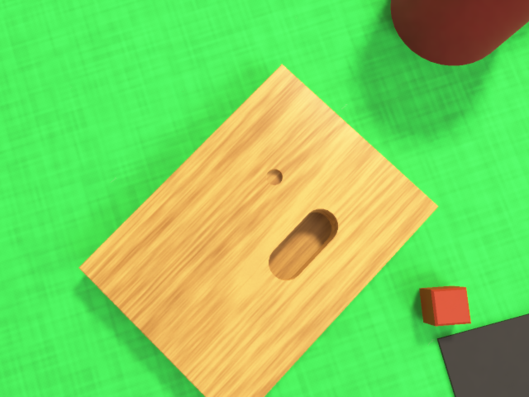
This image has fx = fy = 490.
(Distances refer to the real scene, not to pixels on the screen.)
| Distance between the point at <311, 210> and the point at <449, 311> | 9.5 cm |
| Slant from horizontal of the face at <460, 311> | 0 degrees |
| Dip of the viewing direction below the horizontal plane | 82 degrees |
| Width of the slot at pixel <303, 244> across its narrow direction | 2.0 cm |
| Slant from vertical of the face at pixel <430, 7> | 0 degrees |
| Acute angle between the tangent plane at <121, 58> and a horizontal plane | 0 degrees |
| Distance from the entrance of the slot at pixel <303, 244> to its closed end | 2.0 cm |
